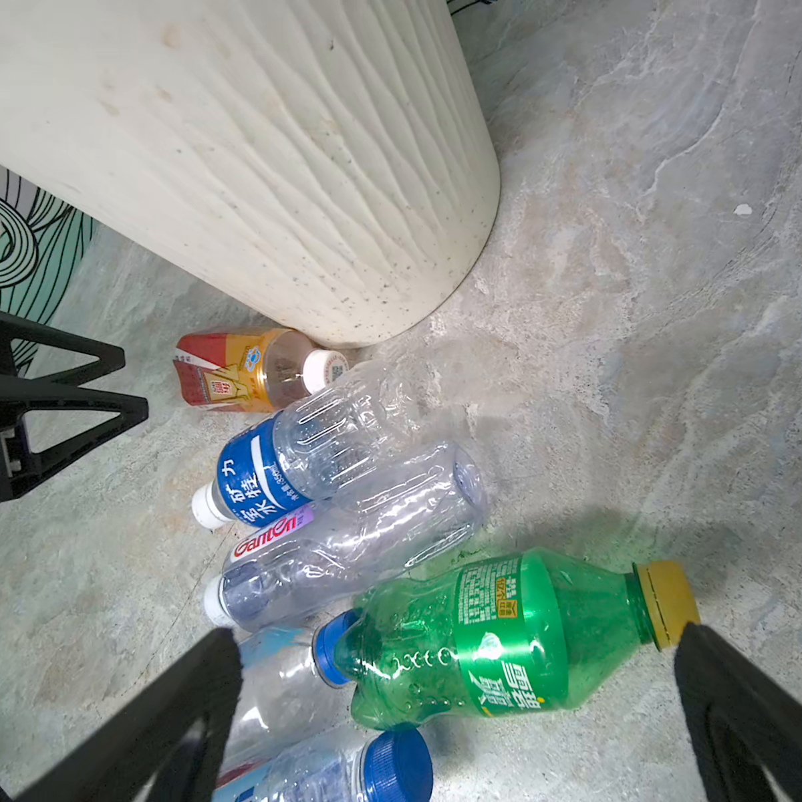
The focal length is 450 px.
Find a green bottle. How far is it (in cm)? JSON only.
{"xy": [498, 639], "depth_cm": 18.0}
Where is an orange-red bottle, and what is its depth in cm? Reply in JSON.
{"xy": [244, 371], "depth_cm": 31.7}
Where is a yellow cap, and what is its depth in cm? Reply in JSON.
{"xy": [667, 591], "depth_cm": 17.7}
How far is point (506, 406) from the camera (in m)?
0.28
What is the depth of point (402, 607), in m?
0.21
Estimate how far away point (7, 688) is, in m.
0.40
